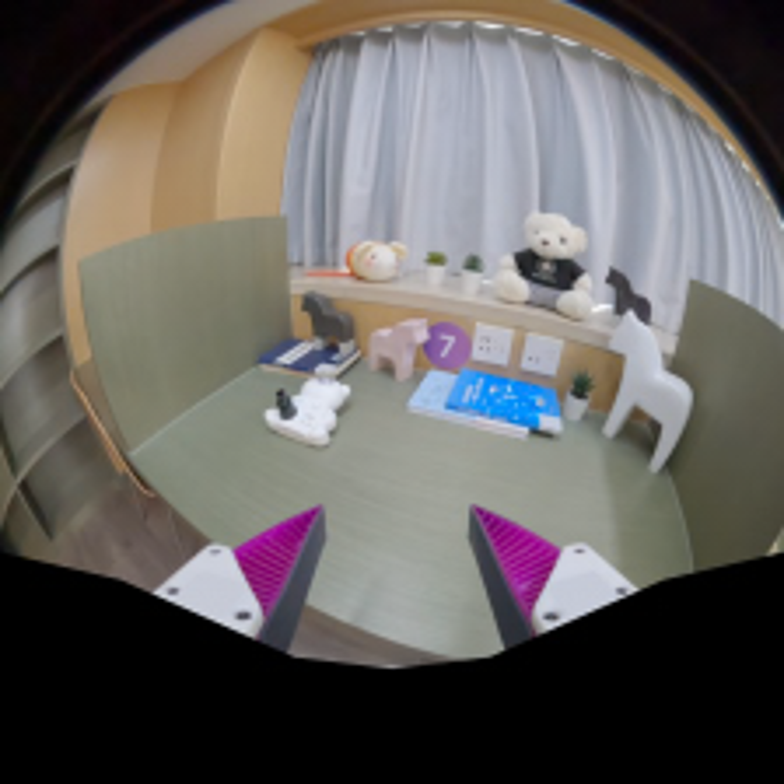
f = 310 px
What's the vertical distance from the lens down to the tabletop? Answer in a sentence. The camera is 0.334m above the tabletop.
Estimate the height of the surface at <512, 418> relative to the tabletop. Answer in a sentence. The surface at <512, 418> is 0.025m above the tabletop.
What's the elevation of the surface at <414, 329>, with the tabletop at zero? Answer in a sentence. The surface at <414, 329> is 0.137m above the tabletop.
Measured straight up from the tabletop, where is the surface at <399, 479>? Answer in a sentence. The surface at <399, 479> is 0.000m above the tabletop.
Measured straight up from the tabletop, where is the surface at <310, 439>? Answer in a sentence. Relative to the tabletop, the height of the surface at <310, 439> is 0.018m.
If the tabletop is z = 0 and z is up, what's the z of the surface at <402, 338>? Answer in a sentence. The surface at <402, 338> is 0.110m above the tabletop.
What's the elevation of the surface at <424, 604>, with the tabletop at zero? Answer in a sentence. The surface at <424, 604> is 0.000m above the tabletop.
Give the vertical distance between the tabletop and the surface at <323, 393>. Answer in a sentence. Relative to the tabletop, the height of the surface at <323, 393> is 0.051m.
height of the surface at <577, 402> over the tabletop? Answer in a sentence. Relative to the tabletop, the height of the surface at <577, 402> is 0.045m.
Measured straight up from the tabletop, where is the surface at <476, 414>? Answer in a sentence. Relative to the tabletop, the height of the surface at <476, 414> is 0.018m.
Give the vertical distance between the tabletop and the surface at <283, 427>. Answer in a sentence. Relative to the tabletop, the height of the surface at <283, 427> is 0.023m.
